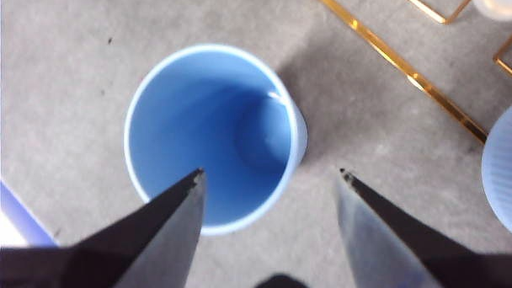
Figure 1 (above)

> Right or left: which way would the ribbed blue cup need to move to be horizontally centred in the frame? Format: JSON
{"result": "left"}
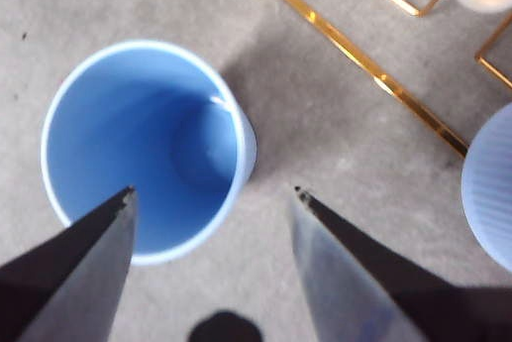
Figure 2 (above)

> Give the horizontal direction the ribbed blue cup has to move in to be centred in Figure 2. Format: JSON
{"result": "left"}
